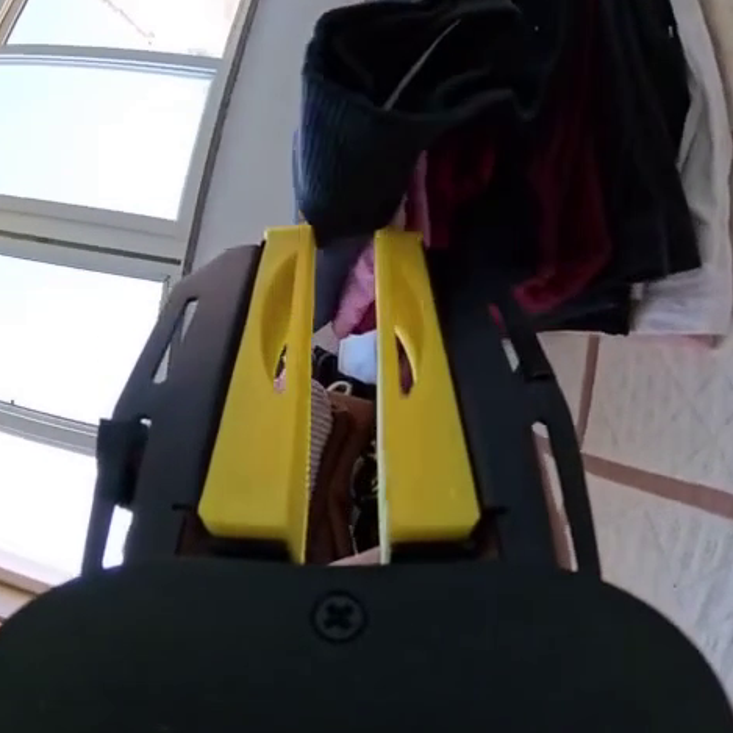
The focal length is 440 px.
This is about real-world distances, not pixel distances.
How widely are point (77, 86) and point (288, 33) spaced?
93.7 cm

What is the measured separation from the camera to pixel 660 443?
0.243 meters

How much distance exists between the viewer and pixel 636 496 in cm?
25.5

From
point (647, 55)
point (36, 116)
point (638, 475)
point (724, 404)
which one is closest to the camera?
point (647, 55)

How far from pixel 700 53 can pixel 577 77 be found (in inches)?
3.19

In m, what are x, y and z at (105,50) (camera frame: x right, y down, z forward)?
(-1.087, -1.256, 1.283)

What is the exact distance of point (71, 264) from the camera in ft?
4.498

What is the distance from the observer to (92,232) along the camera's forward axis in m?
1.359

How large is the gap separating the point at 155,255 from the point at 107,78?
82.2 cm

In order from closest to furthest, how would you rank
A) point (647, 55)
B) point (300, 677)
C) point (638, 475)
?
point (300, 677), point (647, 55), point (638, 475)

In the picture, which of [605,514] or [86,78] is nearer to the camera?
[605,514]

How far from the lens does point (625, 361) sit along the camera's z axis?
11.06 inches

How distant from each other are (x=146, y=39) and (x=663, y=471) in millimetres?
2117

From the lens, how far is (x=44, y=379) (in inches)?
55.77

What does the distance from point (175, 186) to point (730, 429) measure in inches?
65.51

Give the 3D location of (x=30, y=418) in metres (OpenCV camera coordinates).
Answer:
(-1.285, 0.250, 1.395)

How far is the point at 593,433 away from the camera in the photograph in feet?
1.005

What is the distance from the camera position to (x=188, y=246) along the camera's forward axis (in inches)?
48.92

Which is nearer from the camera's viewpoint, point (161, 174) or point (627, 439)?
point (627, 439)

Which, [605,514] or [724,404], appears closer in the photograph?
[724,404]

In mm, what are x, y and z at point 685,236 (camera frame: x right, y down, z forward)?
(146, -53, 162)

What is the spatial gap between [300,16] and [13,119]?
1.298 metres

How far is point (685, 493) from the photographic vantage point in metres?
0.217
